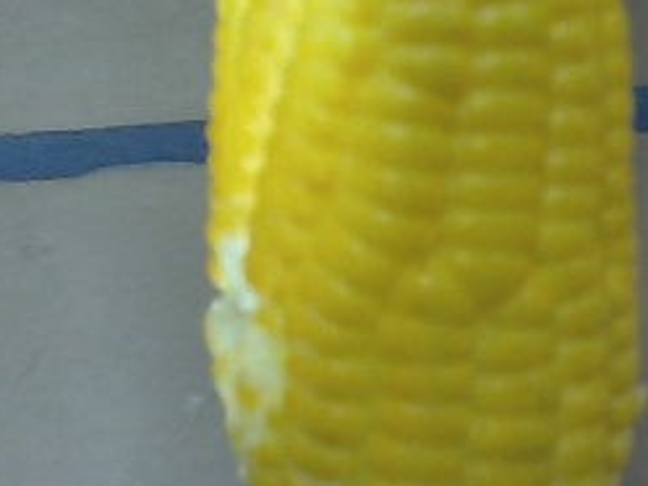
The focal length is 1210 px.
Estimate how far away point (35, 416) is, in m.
0.261
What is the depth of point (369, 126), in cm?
11.1
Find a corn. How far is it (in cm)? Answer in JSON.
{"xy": [427, 233], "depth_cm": 11.2}
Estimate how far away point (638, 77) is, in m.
0.252
